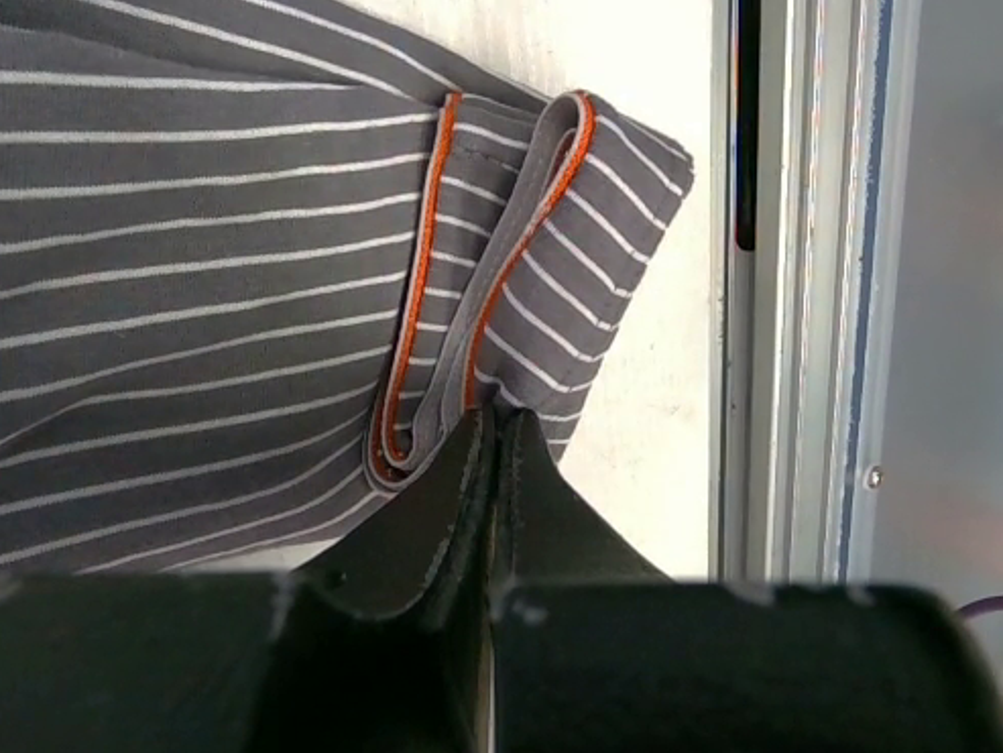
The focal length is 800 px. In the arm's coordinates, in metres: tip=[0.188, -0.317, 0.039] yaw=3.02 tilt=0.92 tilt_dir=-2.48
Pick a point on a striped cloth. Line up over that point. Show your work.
Striped cloth: at (224, 235)
Where the gripper would land: (442, 388)
Gap right in the picture ≈ -0.043 m
Gap up in the picture ≈ 0.036 m
Picture right, in the arm's axes = (cos(yaw), sin(yaw)) = (cos(3.02), sin(3.02)) = (-0.993, 0.121)
Picture up, in the arm's axes = (-sin(yaw), cos(yaw)) = (-0.121, -0.993)
Move = gap right × picture right + gap up × picture up = -0.043 × (-0.993, 0.121) + 0.036 × (-0.121, -0.993) = (0.038, -0.041) m
Goal = tip + move = (0.188, -0.317) + (0.038, -0.041) = (0.226, -0.358) m
Length of the move = √(0.038² + (-0.041)²) = 0.056 m
Lined up before moving (within 0.02 m)? 0.056 ≥ 0.02, so no
